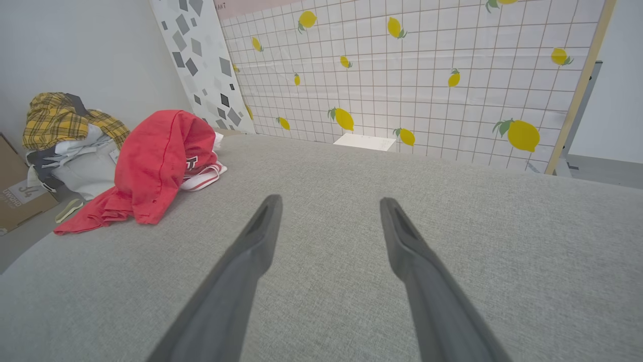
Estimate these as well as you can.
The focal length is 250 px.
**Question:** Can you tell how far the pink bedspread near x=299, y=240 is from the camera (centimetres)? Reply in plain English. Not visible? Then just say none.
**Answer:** none

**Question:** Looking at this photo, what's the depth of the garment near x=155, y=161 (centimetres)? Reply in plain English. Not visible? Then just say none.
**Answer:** About 34 cm.

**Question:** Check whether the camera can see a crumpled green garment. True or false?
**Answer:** false

